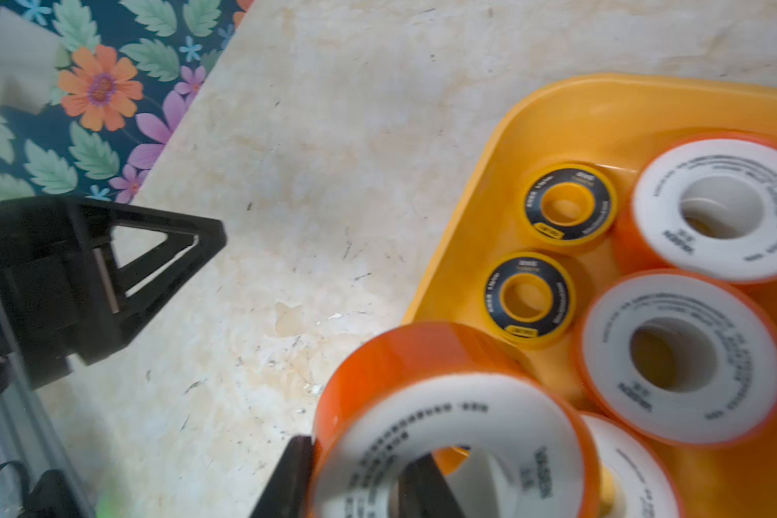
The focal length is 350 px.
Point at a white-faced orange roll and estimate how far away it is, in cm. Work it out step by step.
Pixel: (722, 215)
Endpoints: (716, 277), (731, 132)
Size in pixels = sqrt((731 - 716)**2 + (277 - 132)**2) = 146 px
Physical size ~ 6.9 cm
Depth = focal length * physical size / size in pixels = 350 * 6.9 / 146 = 16.5 cm
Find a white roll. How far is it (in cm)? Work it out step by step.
Pixel: (719, 397)
Endpoints: (647, 434), (718, 282)
Size in pixels = sqrt((718 - 647)**2 + (434 - 282)**2) = 168 px
Physical size ~ 6.9 cm
Depth = focal length * physical size / size in pixels = 350 * 6.9 / 168 = 14.4 cm
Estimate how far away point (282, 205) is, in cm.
35.2
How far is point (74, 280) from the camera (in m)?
0.137
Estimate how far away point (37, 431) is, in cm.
40.5
